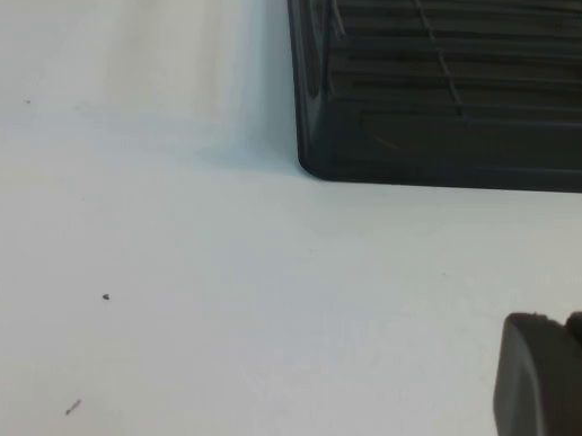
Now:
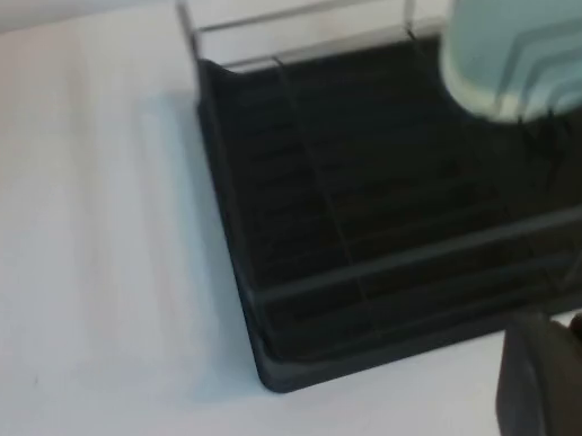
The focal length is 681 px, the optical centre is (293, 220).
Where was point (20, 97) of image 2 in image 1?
out of view
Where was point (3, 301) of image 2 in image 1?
[28, 52]
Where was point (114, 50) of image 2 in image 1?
out of view
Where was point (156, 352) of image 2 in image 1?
[182, 121]
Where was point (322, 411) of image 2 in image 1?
[367, 206]
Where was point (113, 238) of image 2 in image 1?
[167, 32]
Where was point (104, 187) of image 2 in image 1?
out of view
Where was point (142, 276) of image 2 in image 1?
[189, 64]
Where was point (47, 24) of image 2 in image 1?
out of view
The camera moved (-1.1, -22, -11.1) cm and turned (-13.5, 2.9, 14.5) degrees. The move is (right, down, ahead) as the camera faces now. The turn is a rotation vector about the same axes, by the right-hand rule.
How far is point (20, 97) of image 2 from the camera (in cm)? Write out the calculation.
In image 1: out of view, so can't triangulate
Estimated depth ≈ 63.8 cm
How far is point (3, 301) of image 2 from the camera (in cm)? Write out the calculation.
In image 1: (28, 52)
Lens distortion: small
Corrected for the turn = (28, 52) rotated by (13.5, -2.9, -14.5) degrees = (-95, -49)
Parallax in y = -49 - 301 = -350 px
Pixels from centre = -49 - 220 = -269 px
Depth = (focal length × move down - pixels from centre × move ahead) / parallax = (681 × (-22) - (-269) × (-11.1)) / (-350) = (-14982 - 2985.9) / (-350) = -17967.9 / (-350) = 51.3 cm
